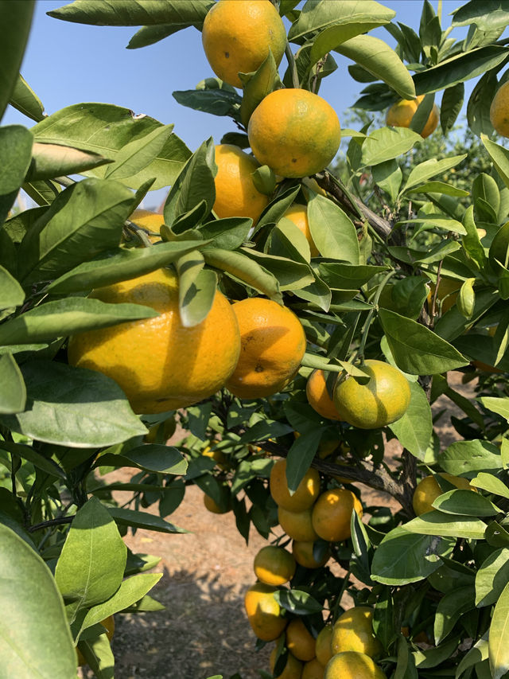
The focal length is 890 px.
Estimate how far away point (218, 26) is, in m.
0.52
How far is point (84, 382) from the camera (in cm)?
37.8
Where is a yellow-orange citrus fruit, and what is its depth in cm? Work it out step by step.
Position in the image: (161, 345)
Edge pixels: (73, 336), (237, 357)
Apparent size = sqrt((237 - 73)^2 + (357 - 336)^2) = 165 px
Real size ≈ 7.4 cm
Distance from the camera = focal length * real size / apparent size = 890 * 7.4 / 165 = 39.9 cm
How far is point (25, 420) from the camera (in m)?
0.37
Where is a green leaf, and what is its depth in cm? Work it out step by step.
Position in the image: (122, 266)
Edge pixels: (47, 288), (209, 240)
Apparent size = sqrt((209 - 47)^2 + (288 - 240)^2) = 169 px
Real size ≈ 6.9 cm
Distance from the camera = focal length * real size / apparent size = 890 * 6.9 / 169 = 36.3 cm
